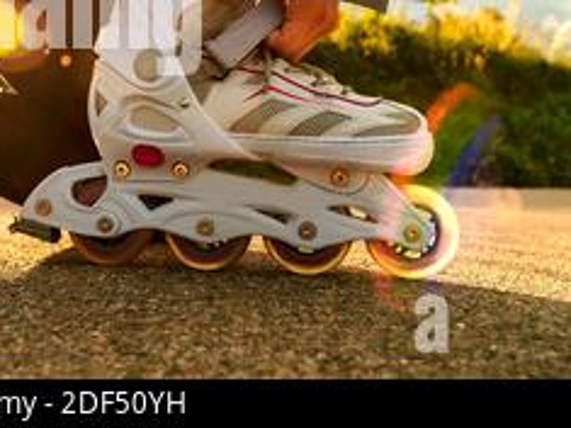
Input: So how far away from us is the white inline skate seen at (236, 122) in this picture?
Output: Approx. 1.39 m.
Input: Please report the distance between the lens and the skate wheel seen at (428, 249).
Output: Approx. 1.41 m.
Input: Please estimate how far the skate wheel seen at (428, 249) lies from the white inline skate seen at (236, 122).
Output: Approx. 0.19 m.
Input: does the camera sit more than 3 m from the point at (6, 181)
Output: No.
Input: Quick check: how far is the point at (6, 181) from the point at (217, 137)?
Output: Approx. 0.25 m.
